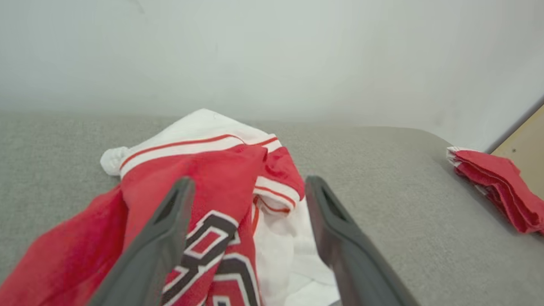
**what depth is point (x=446, y=98) at
In cm, please. Round it.**
84

**distance camera point (x=143, y=85)
In cm, please. Round it.**
42

**Of point (x=386, y=138) and point (x=413, y=66), which sits deeper in the scene?**
point (x=413, y=66)

**What depth would a depth sensor at the camera report for point (x=278, y=35)? In cm, please. Round it.**
47

**Quick one: depth of point (x=529, y=57)? In cm, please. Round it.**
86

